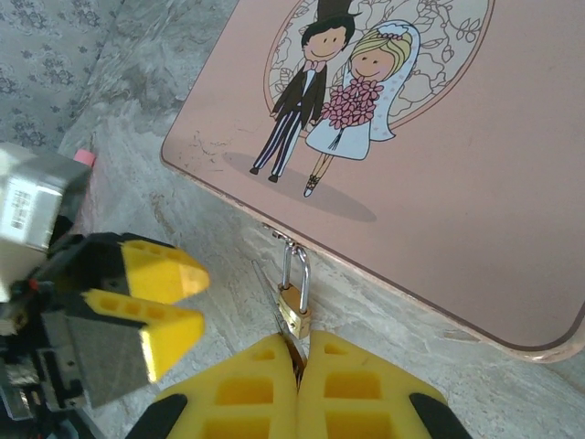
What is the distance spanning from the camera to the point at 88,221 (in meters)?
0.44

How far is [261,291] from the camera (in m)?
0.27

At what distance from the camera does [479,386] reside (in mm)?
177

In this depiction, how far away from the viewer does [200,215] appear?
331 mm

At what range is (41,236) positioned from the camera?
155mm

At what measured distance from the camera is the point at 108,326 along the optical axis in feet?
0.53

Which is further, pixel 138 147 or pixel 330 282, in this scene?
pixel 138 147

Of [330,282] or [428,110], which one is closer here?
[428,110]

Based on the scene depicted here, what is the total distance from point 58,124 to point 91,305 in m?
0.56

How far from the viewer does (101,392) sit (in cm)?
16.3

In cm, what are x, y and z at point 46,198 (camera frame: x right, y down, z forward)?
(-10.8, -0.9, 15.4)

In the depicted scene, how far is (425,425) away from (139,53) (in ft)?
1.88

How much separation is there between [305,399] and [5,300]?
0.534 ft

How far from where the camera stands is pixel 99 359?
16.1cm

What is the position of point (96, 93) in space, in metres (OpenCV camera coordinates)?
(-0.304, -0.193, 0.544)

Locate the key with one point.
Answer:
(286, 334)

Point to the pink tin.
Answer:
[439,183]

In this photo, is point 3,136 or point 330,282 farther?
point 3,136

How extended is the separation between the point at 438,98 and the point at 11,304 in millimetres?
201
